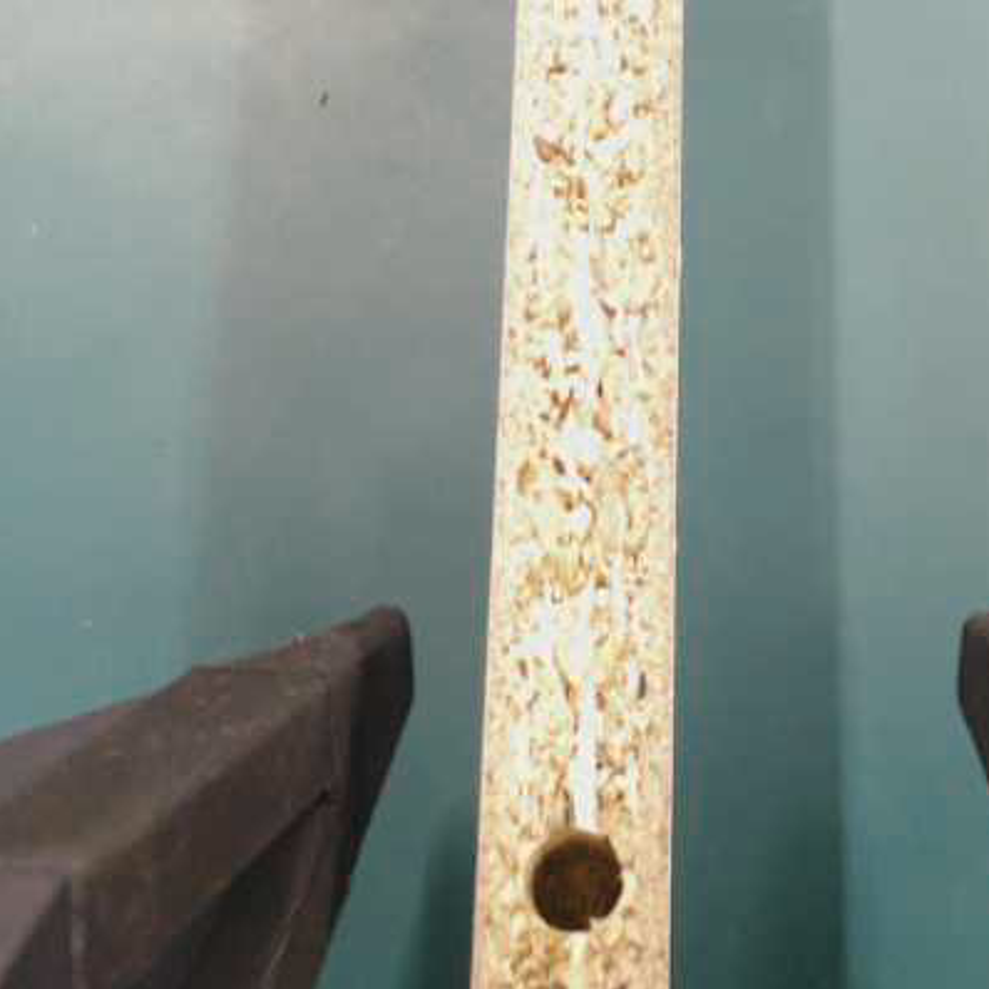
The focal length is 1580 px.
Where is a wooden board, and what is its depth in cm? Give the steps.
Location: (587, 498)
Opposite edges: (493, 558), (674, 561)
Apparent size = sqrt((674 - 493)^2 + (561 - 558)^2) = 181 px
True size ≈ 1.5 cm
Depth = focal length * true size / apparent size = 1580 * 1.5 / 181 = 13.1 cm
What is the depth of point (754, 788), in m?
0.18
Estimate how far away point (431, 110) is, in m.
0.20
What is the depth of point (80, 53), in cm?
20.6
